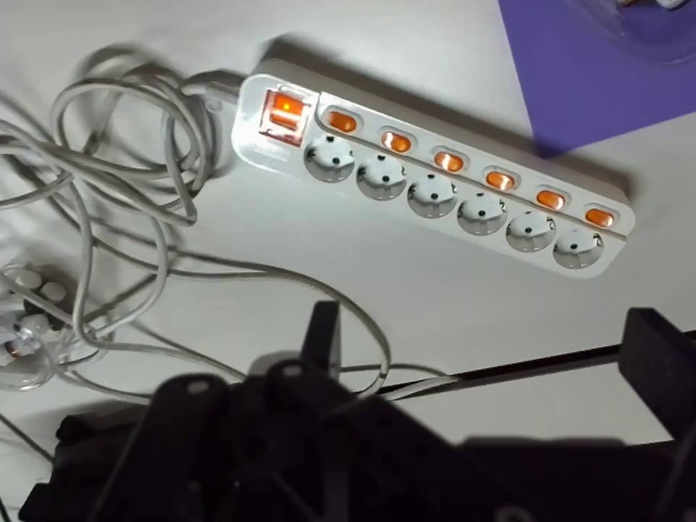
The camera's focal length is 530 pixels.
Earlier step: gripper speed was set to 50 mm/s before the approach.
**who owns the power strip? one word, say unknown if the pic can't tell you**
Unknown

**What depth would a depth sensor at the camera report for the power strip at 458,182 in centimetres? A rough figure will do. Digits only.**
40

**Say whether pixel 77,148 sits closer to the lens than pixel 632,312 does. True or false?**
false

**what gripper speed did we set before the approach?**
50 mm/s

**Work out how far pixel 414,71 is from the camera's viewpoint. Answer in centimetres. A rough figure will do. Digits only.**
39

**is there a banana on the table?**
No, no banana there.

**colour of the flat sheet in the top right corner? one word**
Purple

**For this image, determine the depth of pixel 336,392. Answer in centimetres. A rough figure will do. Digits only.**
11

